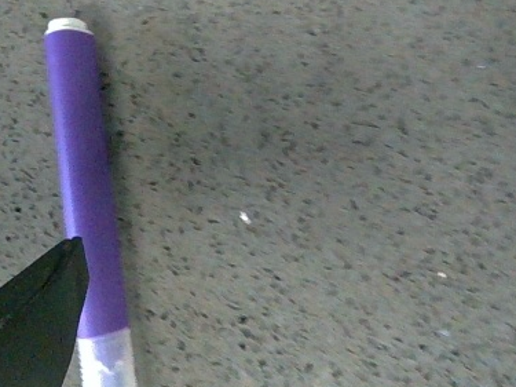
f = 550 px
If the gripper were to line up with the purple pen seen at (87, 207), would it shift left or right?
left
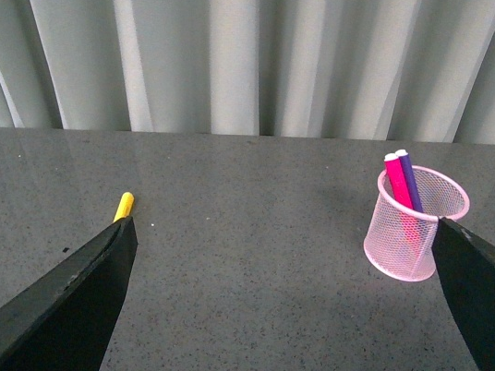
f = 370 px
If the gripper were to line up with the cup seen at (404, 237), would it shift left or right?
right
